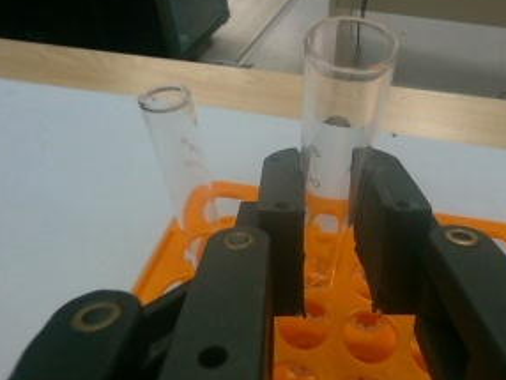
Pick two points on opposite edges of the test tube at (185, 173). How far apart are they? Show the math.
Actual size ≈ 1.5 cm
Endpoints: (164, 180), (206, 167)
Size in the image = √((206 − 164)² + (180 − 167)²) = 44 px
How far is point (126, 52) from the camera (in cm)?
136.9
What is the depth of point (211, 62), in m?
1.745
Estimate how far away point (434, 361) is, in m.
0.073
